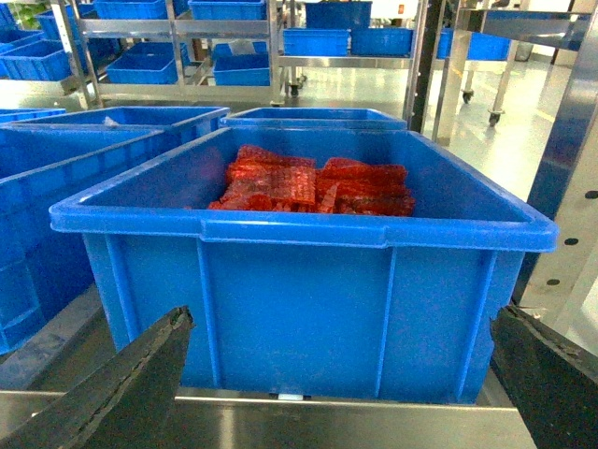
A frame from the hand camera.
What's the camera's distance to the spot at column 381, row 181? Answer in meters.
Roughly 0.602 meters from the viewpoint.
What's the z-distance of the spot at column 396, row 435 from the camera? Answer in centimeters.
About 29.4 centimeters from the camera.
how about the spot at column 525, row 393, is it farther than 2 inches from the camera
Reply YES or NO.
YES
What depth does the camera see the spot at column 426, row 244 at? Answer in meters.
It's about 0.239 meters away.
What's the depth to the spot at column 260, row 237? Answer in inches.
Close to 9.4 inches.
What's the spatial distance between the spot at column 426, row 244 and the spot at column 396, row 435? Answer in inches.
Roughly 6.4 inches in a straight line.
